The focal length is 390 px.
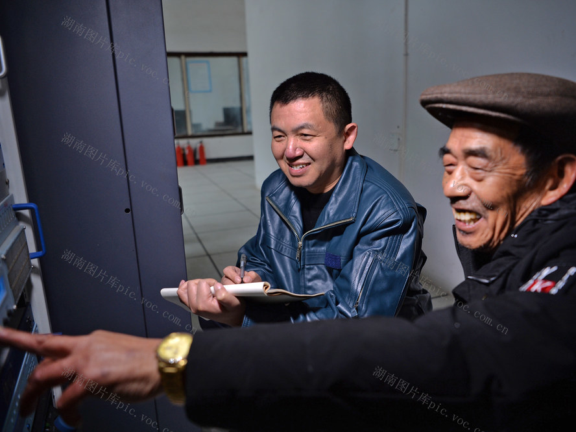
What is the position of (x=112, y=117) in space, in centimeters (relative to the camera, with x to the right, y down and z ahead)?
(-55, -31, 125)

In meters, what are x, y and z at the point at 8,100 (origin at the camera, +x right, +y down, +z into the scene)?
(-0.79, -0.33, 1.15)

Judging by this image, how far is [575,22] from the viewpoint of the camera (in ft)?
5.37

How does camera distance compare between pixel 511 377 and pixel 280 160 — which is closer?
pixel 511 377

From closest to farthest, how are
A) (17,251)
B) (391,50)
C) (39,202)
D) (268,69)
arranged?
(17,251) < (39,202) < (391,50) < (268,69)

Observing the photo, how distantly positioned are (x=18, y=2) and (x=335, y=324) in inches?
48.8

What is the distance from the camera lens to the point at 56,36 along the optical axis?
1.17 meters

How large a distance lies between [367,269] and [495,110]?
57 centimetres

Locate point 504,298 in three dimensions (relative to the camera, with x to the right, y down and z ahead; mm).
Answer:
(364, 138, 655)

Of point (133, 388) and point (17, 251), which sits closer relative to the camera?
point (133, 388)

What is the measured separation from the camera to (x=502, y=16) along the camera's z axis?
79.4 inches

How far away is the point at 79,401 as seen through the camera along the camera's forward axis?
66 cm

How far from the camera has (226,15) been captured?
824cm

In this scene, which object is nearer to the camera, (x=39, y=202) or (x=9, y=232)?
(x=9, y=232)

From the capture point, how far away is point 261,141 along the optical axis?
5661 mm

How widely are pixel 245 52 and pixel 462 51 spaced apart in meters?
7.21

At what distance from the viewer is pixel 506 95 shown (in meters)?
0.73

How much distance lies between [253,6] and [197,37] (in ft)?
10.6

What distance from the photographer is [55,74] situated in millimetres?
1193

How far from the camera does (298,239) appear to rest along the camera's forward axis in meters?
1.40

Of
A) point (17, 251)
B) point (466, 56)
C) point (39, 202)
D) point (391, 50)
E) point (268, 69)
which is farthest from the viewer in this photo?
point (268, 69)

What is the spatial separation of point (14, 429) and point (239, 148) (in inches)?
342

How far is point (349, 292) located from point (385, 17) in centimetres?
243
